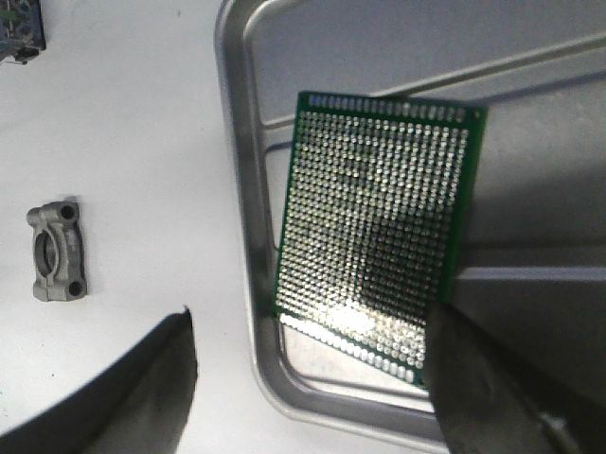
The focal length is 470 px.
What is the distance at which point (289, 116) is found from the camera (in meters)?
0.15

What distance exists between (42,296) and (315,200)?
18.9 centimetres

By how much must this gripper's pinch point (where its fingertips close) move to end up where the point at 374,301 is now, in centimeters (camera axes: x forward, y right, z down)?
(2.3, 1.9, -0.6)

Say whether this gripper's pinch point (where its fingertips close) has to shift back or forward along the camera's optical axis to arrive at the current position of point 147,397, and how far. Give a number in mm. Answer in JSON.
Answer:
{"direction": "back", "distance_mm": 31}

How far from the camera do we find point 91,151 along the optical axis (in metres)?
0.24

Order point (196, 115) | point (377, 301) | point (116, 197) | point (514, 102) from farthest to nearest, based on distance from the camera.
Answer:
point (116, 197) → point (196, 115) → point (377, 301) → point (514, 102)

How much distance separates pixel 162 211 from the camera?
0.675ft

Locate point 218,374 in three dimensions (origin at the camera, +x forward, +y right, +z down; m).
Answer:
(0.192, -0.033, 0.065)

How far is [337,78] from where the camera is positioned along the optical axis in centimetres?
14.3

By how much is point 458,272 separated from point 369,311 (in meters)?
0.03

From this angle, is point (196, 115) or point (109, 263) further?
point (109, 263)

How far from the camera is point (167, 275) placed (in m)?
0.21

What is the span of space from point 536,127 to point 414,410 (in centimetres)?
8.5

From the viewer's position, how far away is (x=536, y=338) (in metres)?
0.11

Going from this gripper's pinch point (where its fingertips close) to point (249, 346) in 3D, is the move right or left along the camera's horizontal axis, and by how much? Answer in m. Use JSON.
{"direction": "left", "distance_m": 0.021}

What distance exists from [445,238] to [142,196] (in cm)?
14.3

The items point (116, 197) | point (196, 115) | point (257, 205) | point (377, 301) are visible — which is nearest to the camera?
point (377, 301)

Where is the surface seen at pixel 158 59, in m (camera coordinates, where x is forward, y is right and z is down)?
(0.199, -0.060, -0.067)

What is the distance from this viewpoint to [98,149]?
0.765 ft

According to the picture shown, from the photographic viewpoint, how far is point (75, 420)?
0.234ft

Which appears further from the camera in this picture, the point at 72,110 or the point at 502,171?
the point at 72,110

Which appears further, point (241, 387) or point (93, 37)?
point (93, 37)

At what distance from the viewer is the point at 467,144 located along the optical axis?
0.12 metres

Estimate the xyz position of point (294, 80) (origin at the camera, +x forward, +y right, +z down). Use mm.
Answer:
(153, -2, -44)

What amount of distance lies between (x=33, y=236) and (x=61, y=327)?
0.06 meters

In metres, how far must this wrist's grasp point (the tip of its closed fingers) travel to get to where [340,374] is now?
0.04

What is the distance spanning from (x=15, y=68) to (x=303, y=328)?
0.25m
